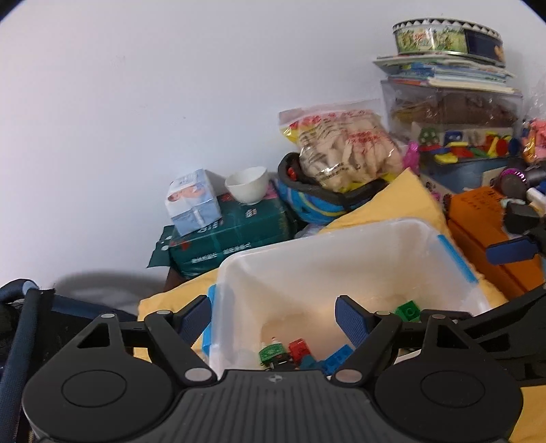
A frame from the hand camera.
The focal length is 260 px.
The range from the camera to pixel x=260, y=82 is 518 mm.
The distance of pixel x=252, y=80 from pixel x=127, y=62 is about 322 mm.
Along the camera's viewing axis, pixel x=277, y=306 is 368 mm out.
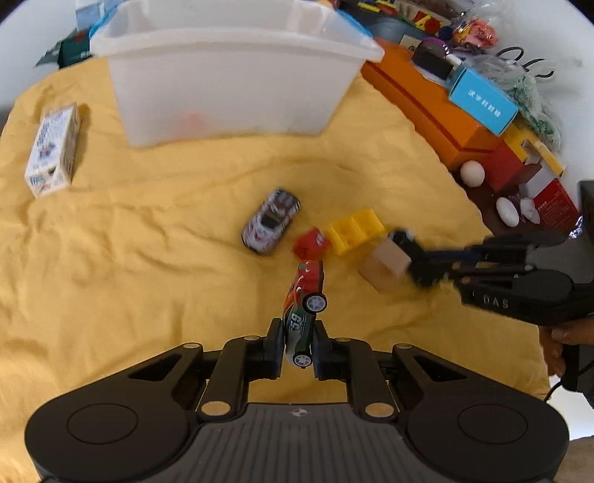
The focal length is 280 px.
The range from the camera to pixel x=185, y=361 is 82 mm.
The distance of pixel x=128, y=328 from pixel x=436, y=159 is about 423 mm.
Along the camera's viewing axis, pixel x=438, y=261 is 221 mm out.
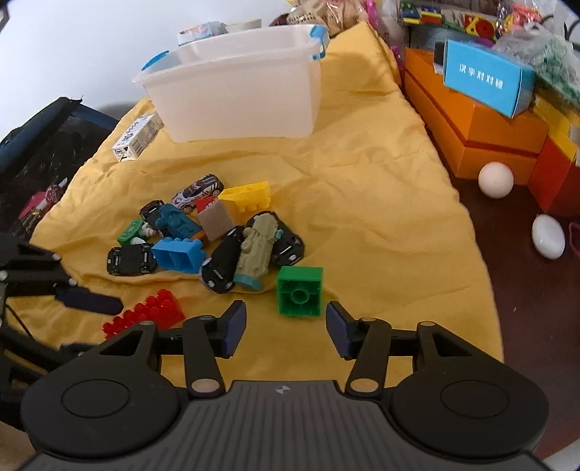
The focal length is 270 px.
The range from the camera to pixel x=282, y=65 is 268 mm.
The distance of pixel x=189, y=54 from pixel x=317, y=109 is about 270 mm.
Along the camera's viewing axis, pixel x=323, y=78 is 445 mm out.
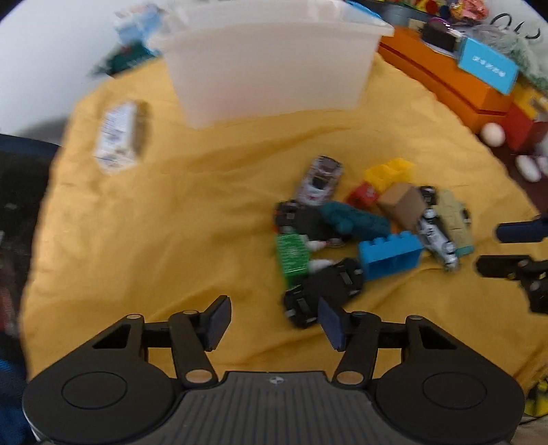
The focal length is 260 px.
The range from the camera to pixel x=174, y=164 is 247 mm.
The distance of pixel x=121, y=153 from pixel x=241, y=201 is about 170 mm.
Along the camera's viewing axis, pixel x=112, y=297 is 177 mm out.
